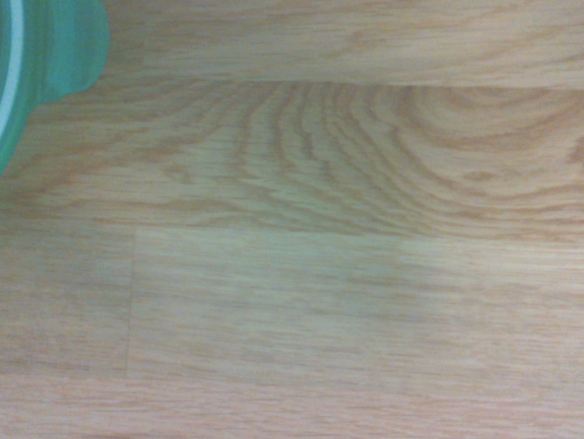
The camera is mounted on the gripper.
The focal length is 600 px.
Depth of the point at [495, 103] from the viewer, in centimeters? 18.2 centimeters
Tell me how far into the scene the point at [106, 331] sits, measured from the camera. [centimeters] 18.3 centimeters
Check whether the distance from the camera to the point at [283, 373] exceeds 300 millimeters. no
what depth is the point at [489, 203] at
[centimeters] 18.1 centimeters
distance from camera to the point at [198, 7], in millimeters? 187 millimeters
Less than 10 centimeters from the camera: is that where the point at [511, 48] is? no
